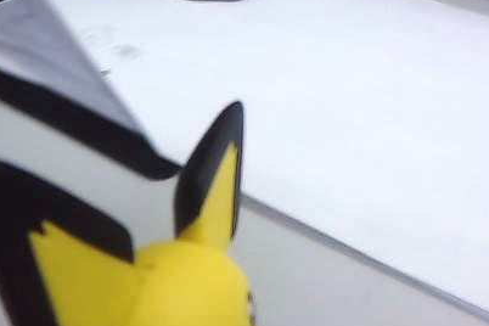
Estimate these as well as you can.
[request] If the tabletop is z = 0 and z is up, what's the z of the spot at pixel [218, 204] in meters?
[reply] 0.074
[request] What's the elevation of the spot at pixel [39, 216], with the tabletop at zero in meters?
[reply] 0.096
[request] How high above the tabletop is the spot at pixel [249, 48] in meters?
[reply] 0.000
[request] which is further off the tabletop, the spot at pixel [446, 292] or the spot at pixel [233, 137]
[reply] spot at pixel [233, 137]
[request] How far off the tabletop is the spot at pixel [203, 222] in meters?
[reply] 0.076
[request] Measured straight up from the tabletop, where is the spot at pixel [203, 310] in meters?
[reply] 0.076
